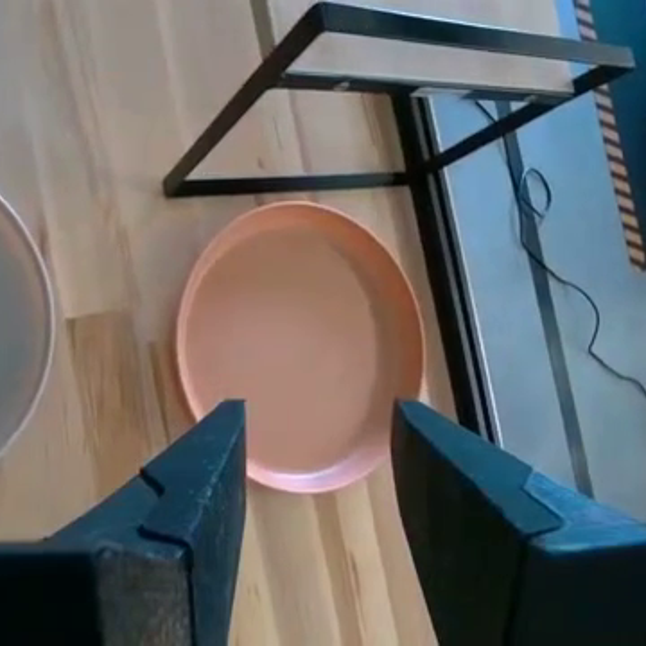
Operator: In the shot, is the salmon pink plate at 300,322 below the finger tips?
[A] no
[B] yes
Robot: A
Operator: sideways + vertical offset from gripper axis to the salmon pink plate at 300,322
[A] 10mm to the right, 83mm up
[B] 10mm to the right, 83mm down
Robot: B
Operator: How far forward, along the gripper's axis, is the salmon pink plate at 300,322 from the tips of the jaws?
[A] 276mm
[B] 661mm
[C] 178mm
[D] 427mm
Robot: A
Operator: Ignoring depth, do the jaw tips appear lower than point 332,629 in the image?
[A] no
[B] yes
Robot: A
